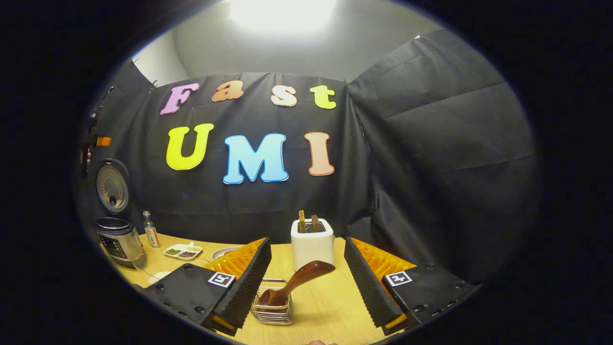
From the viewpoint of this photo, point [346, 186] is 93.4 centimeters away.
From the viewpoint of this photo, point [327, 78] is 113.3 centimeters away.
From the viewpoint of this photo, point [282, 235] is 76.6 centimeters away.
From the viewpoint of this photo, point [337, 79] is 121.9 centimeters away.
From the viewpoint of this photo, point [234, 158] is 75.9 centimeters away.
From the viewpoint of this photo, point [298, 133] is 91.6 centimeters away.
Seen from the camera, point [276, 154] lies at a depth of 83.9 centimeters.
